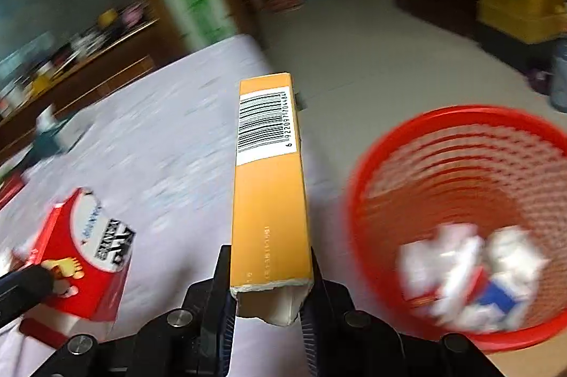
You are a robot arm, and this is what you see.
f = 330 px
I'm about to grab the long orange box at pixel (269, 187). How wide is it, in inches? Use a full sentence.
Side to side, the width of the long orange box at pixel (269, 187) is about 0.9 in.

